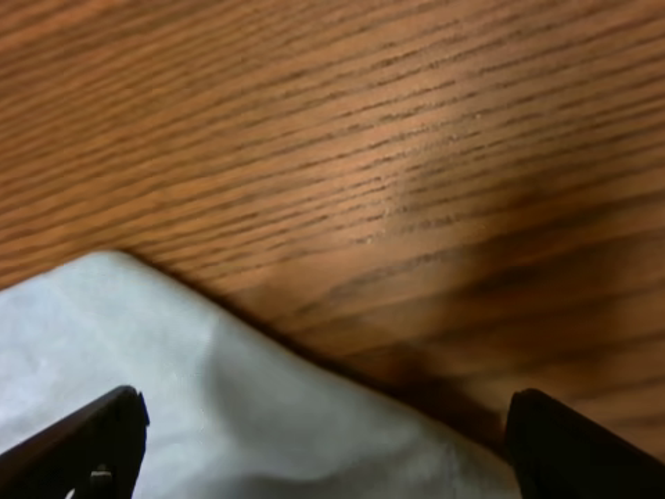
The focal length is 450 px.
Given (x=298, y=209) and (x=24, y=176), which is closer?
(x=298, y=209)

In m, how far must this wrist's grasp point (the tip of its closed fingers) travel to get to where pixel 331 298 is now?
0.04

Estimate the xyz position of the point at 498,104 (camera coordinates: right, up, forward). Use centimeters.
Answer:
(3.9, 3.4, 10.7)

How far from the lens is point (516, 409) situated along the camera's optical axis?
9.3 cm

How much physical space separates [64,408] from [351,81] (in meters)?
0.14

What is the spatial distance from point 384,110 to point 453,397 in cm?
7.6

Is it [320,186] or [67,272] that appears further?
[67,272]

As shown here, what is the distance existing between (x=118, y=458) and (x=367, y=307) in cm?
6.6

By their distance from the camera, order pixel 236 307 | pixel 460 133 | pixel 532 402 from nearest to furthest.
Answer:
1. pixel 532 402
2. pixel 460 133
3. pixel 236 307

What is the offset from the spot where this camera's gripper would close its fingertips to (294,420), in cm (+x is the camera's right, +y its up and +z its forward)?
(-0.9, -1.5, 3.4)

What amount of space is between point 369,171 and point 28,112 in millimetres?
111

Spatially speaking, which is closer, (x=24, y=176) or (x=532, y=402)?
(x=532, y=402)

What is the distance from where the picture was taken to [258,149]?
0.12 m

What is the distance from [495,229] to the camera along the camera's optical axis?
0.11 m

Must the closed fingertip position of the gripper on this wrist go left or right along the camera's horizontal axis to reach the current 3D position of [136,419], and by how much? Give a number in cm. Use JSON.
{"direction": "left", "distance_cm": 3.9}

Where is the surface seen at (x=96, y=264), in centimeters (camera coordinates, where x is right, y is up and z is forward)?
(-7.4, -0.5, 13.9)

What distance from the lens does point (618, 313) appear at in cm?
10.5

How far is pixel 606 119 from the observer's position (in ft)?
0.33

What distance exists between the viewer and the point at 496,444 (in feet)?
0.38

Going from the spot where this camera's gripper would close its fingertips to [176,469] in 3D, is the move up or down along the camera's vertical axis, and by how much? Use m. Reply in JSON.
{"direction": "down", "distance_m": 0.035}

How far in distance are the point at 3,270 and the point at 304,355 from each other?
10.9cm

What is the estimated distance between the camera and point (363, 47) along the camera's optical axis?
11.3 cm

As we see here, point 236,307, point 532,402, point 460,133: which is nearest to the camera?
point 532,402

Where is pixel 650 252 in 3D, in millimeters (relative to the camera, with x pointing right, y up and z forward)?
(72, -1, 102)

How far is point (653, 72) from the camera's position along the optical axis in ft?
0.32

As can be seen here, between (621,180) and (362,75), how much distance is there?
66 mm

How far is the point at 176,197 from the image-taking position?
0.428 ft
